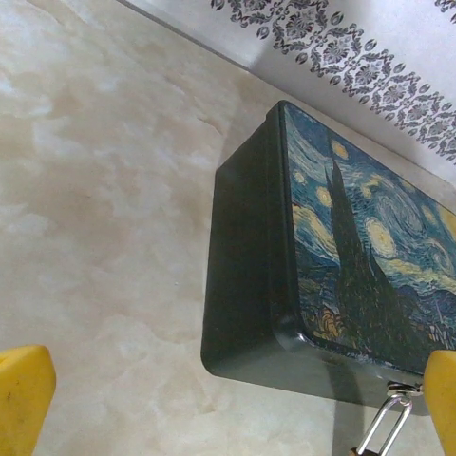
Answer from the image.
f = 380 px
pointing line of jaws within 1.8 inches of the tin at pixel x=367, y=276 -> no
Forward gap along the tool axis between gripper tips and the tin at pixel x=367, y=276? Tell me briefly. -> Around 4.7 inches to go.
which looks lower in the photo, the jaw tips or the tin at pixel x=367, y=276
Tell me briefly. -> In the photo, the jaw tips appear lower than the tin at pixel x=367, y=276.
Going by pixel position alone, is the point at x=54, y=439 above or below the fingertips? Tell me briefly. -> The point at x=54, y=439 appears below the fingertips in the picture.
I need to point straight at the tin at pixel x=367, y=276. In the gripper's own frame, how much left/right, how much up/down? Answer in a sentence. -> The gripper should go 3.0 inches to the right and 2.0 inches down.
